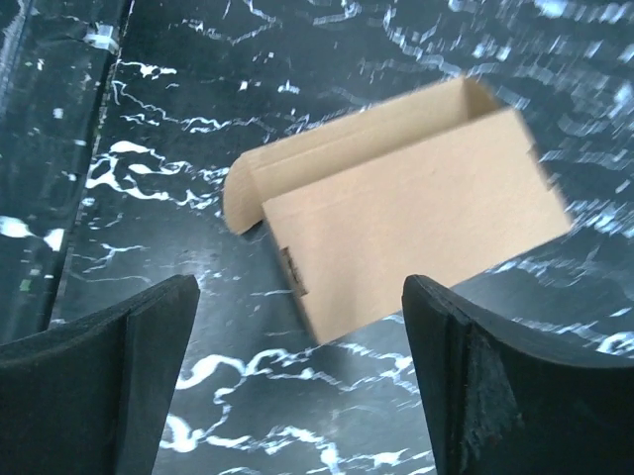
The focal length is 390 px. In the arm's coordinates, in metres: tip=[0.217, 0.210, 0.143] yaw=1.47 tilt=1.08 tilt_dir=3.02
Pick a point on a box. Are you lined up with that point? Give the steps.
Box: pixel (426, 183)
Where the gripper would land if it went straight down: (290, 300)
Gap right in the image ≈ 0.084 m
Gap up in the image ≈ 0.071 m
Image right, in the arm's axes = (cos(yaw), sin(yaw)) = (cos(1.47), sin(1.47)) = (0.101, 0.995)
Image up, in the arm's axes = (-sin(yaw), cos(yaw)) = (-0.995, 0.101)
Move = gap right * image right + gap up * image up = 0.084 * (0.101, 0.995) + 0.071 * (-0.995, 0.101) = (-0.062, 0.091) m
Target = tip + move = (0.217, 0.210) + (-0.062, 0.091) = (0.155, 0.301) m
Distance to move = sqrt((-0.062)^2 + 0.091^2) = 0.110 m
Lined up (within 0.02 m)? 0.110 >= 0.02, so no
